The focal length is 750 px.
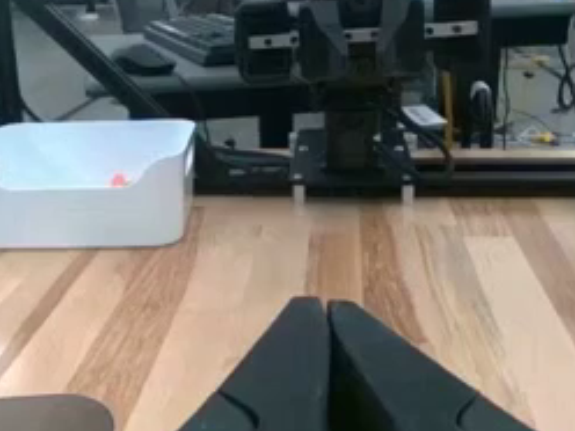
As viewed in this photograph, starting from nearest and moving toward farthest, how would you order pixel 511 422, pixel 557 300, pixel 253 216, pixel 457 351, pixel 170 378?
pixel 511 422 → pixel 170 378 → pixel 457 351 → pixel 557 300 → pixel 253 216

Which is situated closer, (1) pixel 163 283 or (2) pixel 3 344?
(2) pixel 3 344

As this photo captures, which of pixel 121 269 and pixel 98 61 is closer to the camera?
pixel 121 269

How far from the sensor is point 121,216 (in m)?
0.629

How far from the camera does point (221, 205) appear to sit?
748 mm

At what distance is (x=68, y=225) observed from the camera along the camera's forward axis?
0.631 meters

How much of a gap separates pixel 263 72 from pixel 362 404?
1.750 feet

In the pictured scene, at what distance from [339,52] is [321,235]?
0.629 ft

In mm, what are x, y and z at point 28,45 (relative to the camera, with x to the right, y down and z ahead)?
(-269, -177, 773)

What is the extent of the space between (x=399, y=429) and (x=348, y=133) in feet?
2.266

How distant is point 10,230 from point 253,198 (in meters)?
0.241

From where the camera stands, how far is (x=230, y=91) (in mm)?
1045

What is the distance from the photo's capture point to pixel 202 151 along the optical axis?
0.768 m

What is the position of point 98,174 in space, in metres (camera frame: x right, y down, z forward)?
(-0.183, -0.039, 0.724)

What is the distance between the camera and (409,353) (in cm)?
8.5

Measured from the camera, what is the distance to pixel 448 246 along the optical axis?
63.9 cm

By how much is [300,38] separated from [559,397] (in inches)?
11.98

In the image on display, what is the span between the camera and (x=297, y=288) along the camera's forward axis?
56.9 cm

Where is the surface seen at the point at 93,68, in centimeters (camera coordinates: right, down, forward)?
(-19.4, -14.7, 74.6)

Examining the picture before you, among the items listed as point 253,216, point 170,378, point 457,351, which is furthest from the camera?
point 253,216

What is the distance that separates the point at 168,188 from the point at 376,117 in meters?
0.235

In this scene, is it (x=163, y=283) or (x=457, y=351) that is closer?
(x=457, y=351)

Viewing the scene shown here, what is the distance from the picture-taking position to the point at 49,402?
11.38 inches
